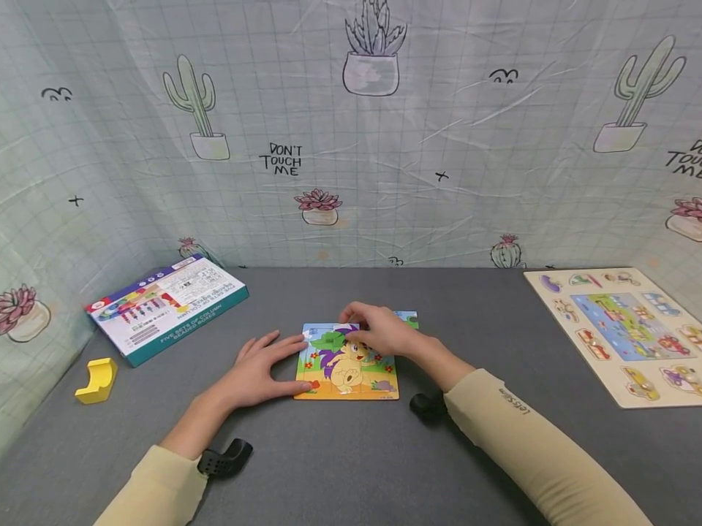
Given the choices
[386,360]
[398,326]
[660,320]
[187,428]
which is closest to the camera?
[187,428]

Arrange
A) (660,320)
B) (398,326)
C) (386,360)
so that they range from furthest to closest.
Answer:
(660,320), (386,360), (398,326)

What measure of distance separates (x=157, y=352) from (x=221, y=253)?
253 millimetres

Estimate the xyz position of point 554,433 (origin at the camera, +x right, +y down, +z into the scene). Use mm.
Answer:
(199, 184, 340)

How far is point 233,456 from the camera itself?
39.6 centimetres

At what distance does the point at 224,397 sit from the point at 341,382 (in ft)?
0.534

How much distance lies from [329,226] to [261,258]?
174 millimetres

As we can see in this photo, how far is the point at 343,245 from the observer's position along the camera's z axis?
681 mm

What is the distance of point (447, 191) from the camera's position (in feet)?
1.982

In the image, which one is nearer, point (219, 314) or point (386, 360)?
point (386, 360)

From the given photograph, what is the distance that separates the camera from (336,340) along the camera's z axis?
0.551 m

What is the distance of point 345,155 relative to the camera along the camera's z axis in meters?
0.556

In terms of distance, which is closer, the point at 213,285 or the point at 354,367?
the point at 354,367

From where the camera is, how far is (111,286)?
0.649 m

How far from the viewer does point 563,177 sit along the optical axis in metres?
0.580

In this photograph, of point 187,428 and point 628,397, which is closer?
point 187,428

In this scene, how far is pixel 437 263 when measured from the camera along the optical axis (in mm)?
717

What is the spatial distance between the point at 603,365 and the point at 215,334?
605 mm

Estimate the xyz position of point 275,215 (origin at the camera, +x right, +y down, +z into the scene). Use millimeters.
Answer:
(-142, -100, 641)

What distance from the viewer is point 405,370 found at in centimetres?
51.3

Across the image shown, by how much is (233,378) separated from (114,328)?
0.259m

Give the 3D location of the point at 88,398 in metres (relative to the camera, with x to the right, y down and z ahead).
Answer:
(-0.368, 0.211, 0.468)

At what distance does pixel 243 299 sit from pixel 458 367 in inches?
16.06
